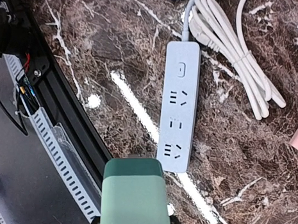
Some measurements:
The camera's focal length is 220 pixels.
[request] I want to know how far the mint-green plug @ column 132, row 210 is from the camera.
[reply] 7.3cm
